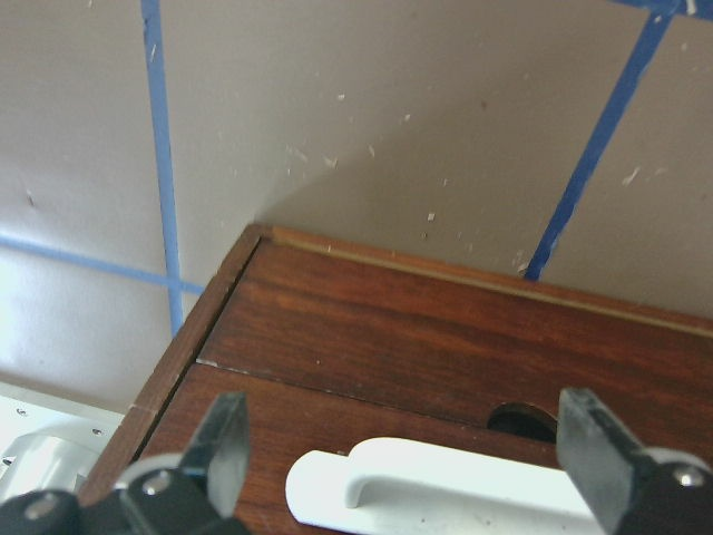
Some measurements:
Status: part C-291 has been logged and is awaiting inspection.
**Would you say the spot at (446, 489) lies more than 8.7 cm from where the camera is? Yes or no?**
Yes.

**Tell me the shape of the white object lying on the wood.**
It is long and narrow with a rounded end.

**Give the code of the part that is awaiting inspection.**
C-291

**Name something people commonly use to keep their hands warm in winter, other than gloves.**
Mittens

**How far apart, point to point, are the spot at (446, 489) and the surface at (690, 211) in centimeters?**
20.8 cm.

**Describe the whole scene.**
A gripper with two dark fingers is over a dark reddish-brown wooden surface with a raised edge and a round hole, where a smooth white object lies. Beyond it is a scuffed greyish-beige surface marked with lines of blue tape. Part of a white and metallic item shows at the lower left.

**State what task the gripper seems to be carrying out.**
The gripper seems to be reaching toward a white object on a wooden surface, perhaps to grasp it.

